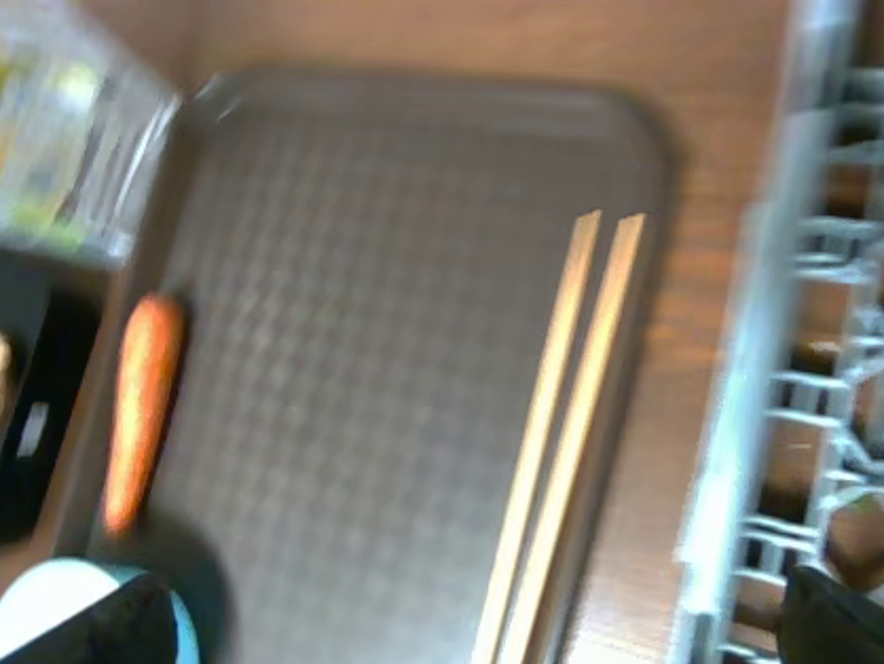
**To drag the carrot @ (155, 330) toward the centre of the photo, which way should it be pulled, right or left?**
right

**If each object's y is its pixel distance from the top edge of the image, which is farther from zero, the carrot @ (155, 330) or the light blue cup @ (56, 591)?**
the light blue cup

**Should someone who says the carrot @ (155, 330) appears right of the gripper in the wrist camera view be corrected?**
yes

**With y pointing up, when moving the mouse from the carrot @ (155, 330) to the light blue cup @ (56, 591), is the vertical offset positive or negative?**
negative

